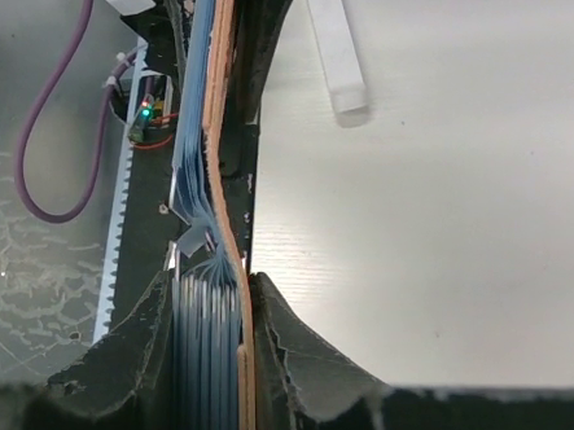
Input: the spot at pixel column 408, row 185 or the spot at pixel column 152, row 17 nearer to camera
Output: spot at pixel column 152, row 17
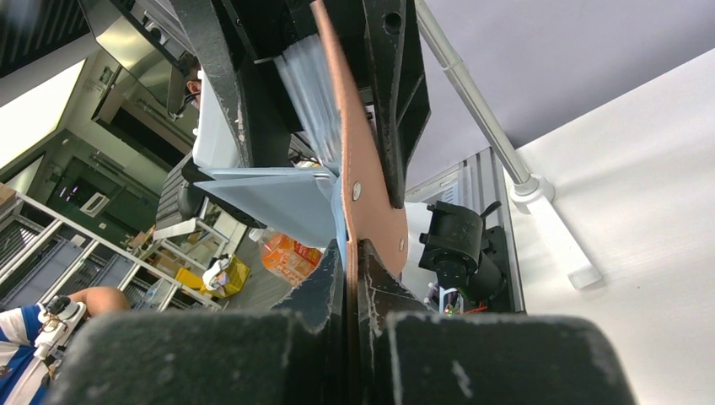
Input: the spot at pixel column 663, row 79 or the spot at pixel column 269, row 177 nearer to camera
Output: spot at pixel column 269, row 177
